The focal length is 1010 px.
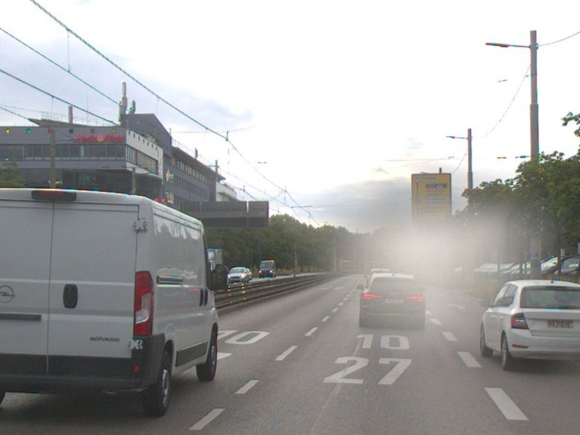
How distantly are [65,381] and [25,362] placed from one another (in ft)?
1.41

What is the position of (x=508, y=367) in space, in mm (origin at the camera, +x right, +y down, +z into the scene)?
(3711, 2425, 16987)

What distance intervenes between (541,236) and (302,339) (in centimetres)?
1874

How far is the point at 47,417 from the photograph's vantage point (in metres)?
10.5

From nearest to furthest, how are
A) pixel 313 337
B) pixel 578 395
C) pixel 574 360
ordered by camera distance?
pixel 578 395
pixel 574 360
pixel 313 337

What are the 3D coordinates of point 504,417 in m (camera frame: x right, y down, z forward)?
(2.41, 2.13, 11.20)

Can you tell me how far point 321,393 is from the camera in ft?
43.1

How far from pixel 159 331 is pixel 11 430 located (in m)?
1.62

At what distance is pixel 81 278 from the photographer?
30.8 feet

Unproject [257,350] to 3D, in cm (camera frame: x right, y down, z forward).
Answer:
(-61, 240, 1919)

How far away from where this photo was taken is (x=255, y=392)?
1297 cm

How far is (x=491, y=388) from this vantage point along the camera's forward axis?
1396cm

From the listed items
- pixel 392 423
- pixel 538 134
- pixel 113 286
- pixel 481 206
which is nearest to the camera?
pixel 113 286

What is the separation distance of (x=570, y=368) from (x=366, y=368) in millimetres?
3597

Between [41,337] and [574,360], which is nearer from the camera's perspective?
[41,337]

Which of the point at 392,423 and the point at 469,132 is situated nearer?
the point at 392,423

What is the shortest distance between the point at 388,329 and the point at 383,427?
1566cm

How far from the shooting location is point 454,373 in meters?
15.9

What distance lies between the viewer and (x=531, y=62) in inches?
1717

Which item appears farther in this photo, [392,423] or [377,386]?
[377,386]

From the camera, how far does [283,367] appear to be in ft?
53.1

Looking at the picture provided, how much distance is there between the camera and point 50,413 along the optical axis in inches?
427

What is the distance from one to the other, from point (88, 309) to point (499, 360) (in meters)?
10.5
